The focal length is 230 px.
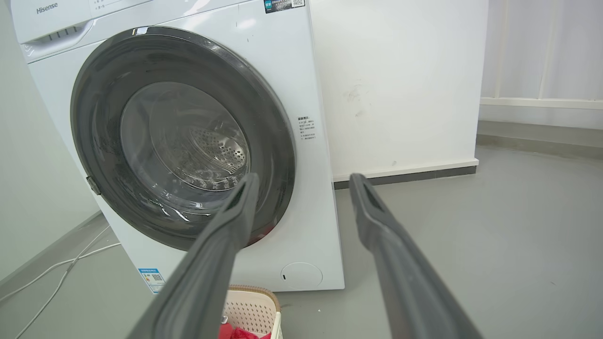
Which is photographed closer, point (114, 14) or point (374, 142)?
point (114, 14)

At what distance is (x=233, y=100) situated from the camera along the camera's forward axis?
41.5 centimetres

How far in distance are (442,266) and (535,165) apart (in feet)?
2.687

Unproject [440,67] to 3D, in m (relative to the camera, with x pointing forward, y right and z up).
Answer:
(0.900, 0.554, 0.394)

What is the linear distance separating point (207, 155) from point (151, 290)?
50.8cm

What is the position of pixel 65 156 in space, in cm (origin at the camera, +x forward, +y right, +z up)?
(113.4, -116.8, 5.7)

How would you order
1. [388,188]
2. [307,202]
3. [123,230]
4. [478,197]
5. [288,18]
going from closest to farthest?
[288,18] < [307,202] < [123,230] < [478,197] < [388,188]

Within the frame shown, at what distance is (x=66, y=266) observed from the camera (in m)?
1.003

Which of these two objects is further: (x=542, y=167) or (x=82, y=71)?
(x=542, y=167)

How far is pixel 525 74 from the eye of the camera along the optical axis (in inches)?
44.65

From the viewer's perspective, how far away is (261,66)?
0.416 meters

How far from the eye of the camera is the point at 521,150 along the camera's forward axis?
1.159 m

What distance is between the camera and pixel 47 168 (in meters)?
1.056

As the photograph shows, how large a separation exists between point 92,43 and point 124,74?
0.322 ft

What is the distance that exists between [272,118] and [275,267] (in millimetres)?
417

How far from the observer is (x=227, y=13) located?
0.386 metres

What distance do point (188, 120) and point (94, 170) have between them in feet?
0.789

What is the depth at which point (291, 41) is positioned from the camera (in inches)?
15.47

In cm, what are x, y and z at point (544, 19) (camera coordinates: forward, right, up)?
(99.4, 113.4, 68.7)

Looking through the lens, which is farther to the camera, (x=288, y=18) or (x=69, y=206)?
(x=69, y=206)

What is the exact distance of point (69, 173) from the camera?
114.9 centimetres

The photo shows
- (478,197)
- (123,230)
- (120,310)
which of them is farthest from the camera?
(478,197)

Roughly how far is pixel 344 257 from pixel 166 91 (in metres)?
0.689
